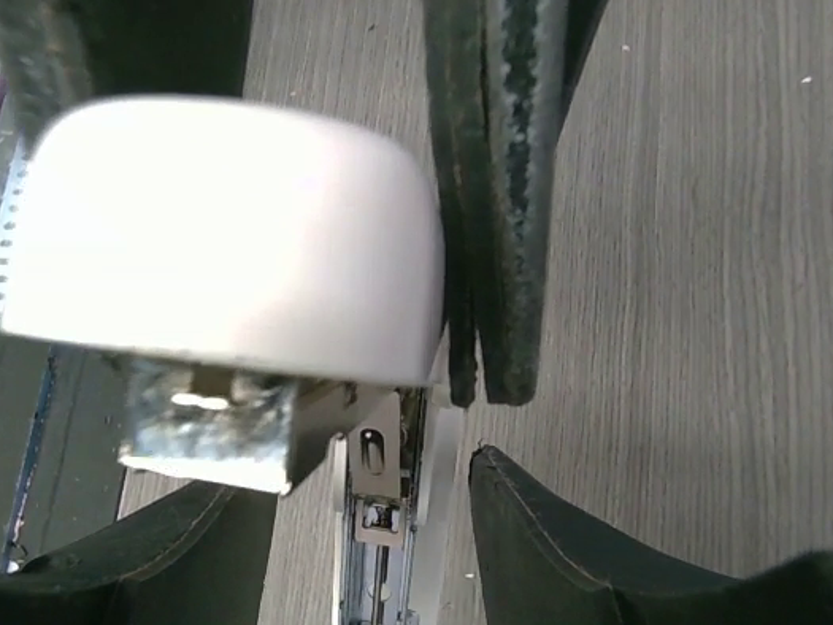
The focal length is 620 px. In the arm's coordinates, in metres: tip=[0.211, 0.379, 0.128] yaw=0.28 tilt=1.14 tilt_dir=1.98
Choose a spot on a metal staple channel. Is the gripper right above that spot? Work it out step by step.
Metal staple channel: at (378, 573)
Spot straight below the gripper: (371, 455)
Error right in the image ≈ 0.002 m
Error up in the image ≈ -0.028 m
Image right, in the arm's axes = (cos(yaw), sin(yaw)) = (cos(0.28), sin(0.28)) = (0.961, 0.276)
Image up, in the arm's axes = (-sin(yaw), cos(yaw)) = (-0.276, 0.961)
Move = error right * image right + error up * image up = 0.002 * (0.961, 0.276) + (-0.028) * (-0.276, 0.961) = (0.010, -0.026) m
New position = tip + move = (0.211, 0.379) + (0.010, -0.026) = (0.221, 0.353) m
Length of the move = sqrt(0.010^2 + (-0.026)^2) = 0.028 m
Lined up (within 0.02 m)? 0.028 >= 0.02, so no
